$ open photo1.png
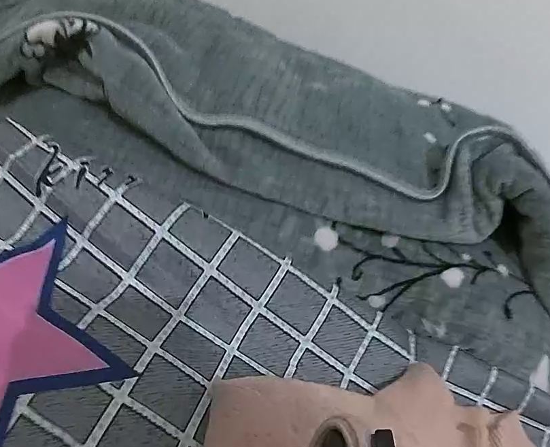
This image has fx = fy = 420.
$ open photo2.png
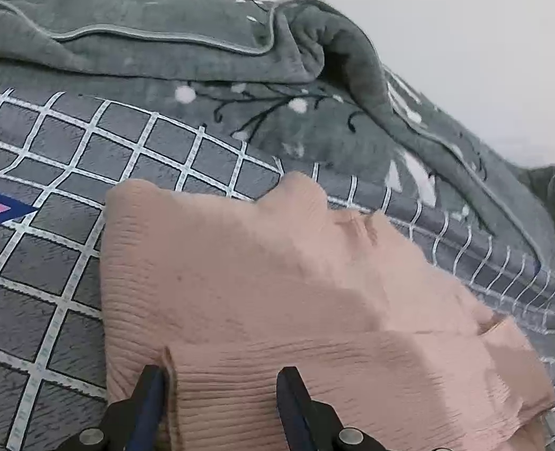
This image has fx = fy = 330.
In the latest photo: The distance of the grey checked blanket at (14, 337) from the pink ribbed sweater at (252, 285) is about 12 cm.
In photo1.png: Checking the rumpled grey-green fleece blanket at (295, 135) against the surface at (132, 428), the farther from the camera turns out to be the rumpled grey-green fleece blanket at (295, 135).
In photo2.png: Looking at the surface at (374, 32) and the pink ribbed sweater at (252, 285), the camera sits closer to the pink ribbed sweater at (252, 285).
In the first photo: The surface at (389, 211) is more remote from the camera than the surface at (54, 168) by 6 cm.
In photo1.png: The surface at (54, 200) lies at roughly 27 cm from the camera.
